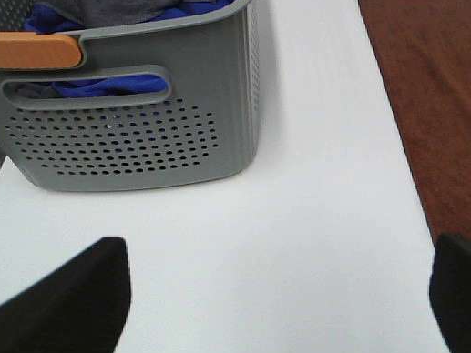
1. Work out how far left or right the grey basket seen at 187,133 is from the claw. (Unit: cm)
7.7 cm to the left
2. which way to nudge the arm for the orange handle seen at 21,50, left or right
left
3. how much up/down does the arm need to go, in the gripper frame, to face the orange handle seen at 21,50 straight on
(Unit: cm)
2.8 cm up
